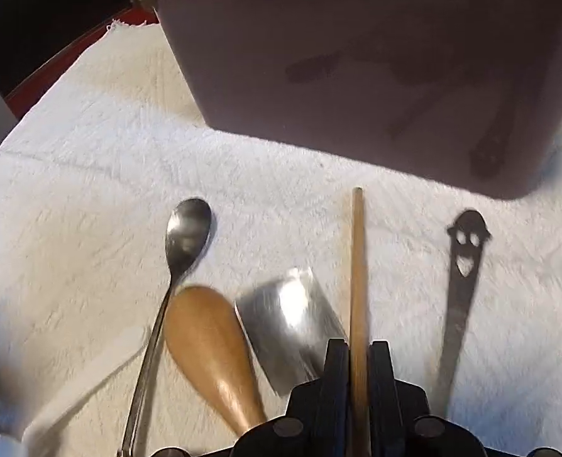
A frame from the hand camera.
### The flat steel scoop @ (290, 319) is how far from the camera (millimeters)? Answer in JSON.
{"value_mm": 140}

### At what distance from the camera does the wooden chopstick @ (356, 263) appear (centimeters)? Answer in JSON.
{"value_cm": 15}

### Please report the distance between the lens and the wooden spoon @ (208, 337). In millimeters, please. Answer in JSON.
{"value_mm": 135}

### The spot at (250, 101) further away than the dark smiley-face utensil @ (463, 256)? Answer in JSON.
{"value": true}

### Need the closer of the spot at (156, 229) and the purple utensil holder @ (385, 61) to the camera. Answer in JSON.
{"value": "purple utensil holder @ (385, 61)"}

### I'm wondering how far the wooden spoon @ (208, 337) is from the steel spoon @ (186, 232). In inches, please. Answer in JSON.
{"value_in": 2}

